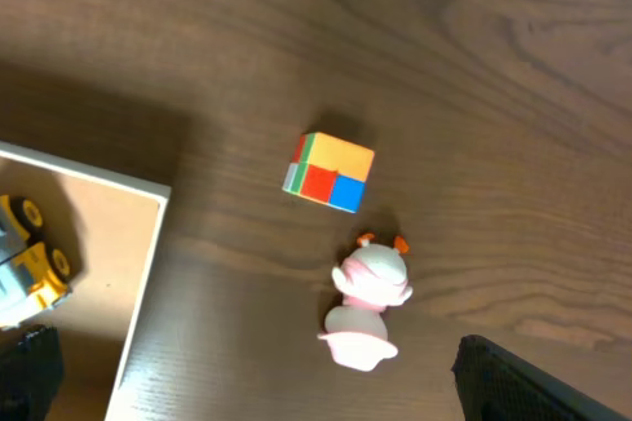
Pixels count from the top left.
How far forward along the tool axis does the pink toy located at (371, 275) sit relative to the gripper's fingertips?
0.22 meters
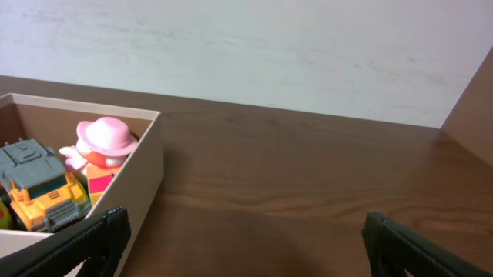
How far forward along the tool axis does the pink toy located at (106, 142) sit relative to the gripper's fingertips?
0.16 meters
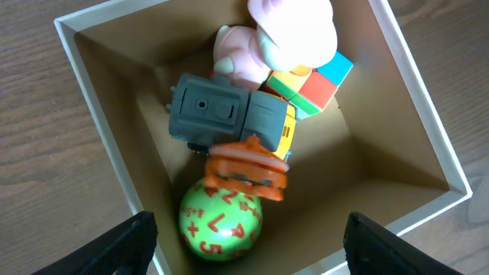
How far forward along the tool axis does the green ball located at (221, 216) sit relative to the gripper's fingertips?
0.06 meters
